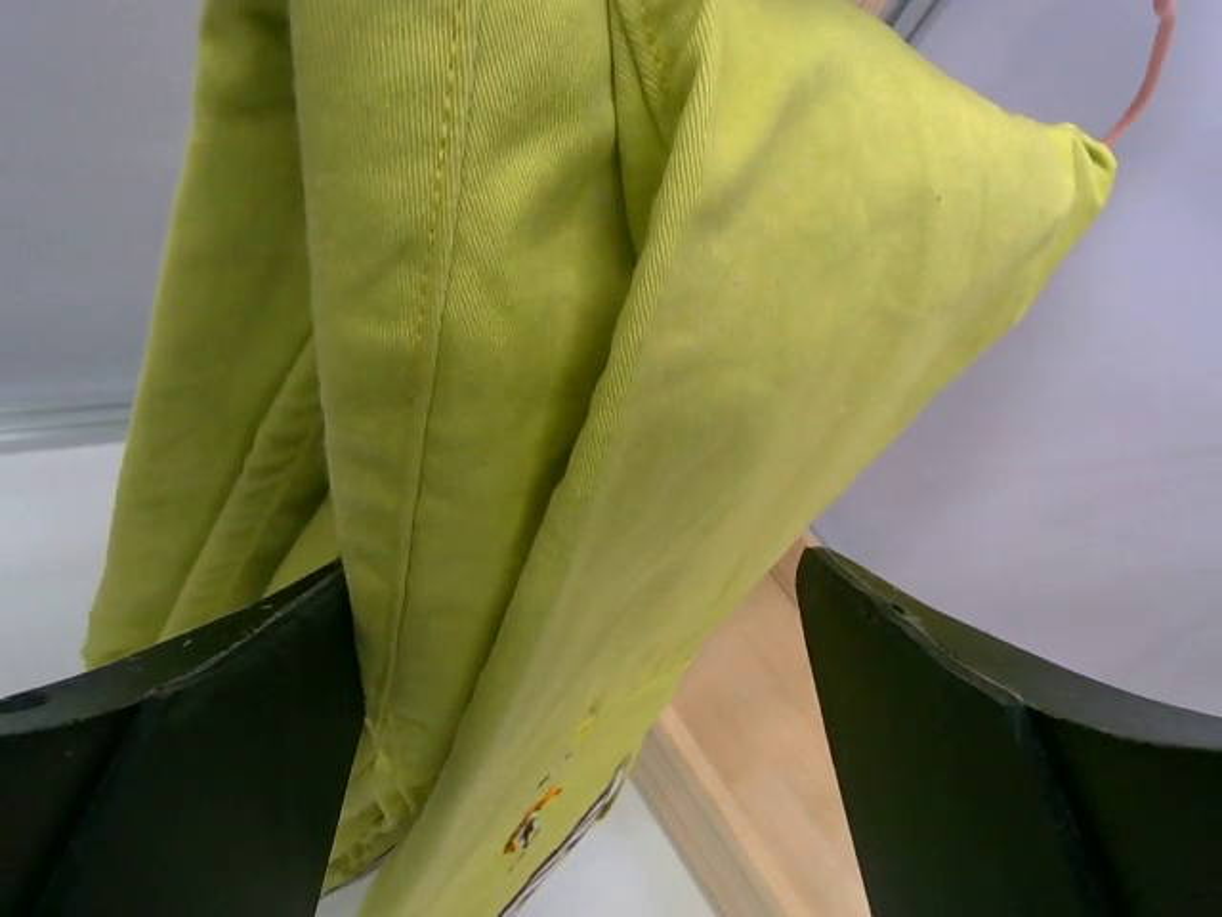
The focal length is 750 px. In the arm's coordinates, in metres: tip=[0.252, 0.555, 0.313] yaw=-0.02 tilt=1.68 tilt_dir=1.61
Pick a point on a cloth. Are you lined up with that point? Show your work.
Cloth: at (575, 323)
Going straight down, the gripper lands at: (592, 566)
Gap right in the picture ≈ -0.032 m
Gap up in the picture ≈ -0.014 m (measured in the arm's xy plane; from this camera angle, the point appears above the landing spot)
Picture right, in the arm's axes = (cos(yaw), sin(yaw)) = (cos(-0.02), sin(-0.02)) = (1.000, -0.020)
Picture up, in the arm's axes = (-sin(yaw), cos(yaw)) = (0.020, 1.000)
Move = gap right × picture right + gap up × picture up = -0.032 × (1.000, -0.020) + (-0.014) × (0.020, 1.000) = (-0.032, -0.013) m
Goal = tip + move = (0.252, 0.555) + (-0.032, -0.013) = (0.220, 0.542) m
Length of the move = √((-0.032)² + (-0.013)²) = 0.035 m
Lined up (within 0.02 m)? 0.035 ≥ 0.02, so no
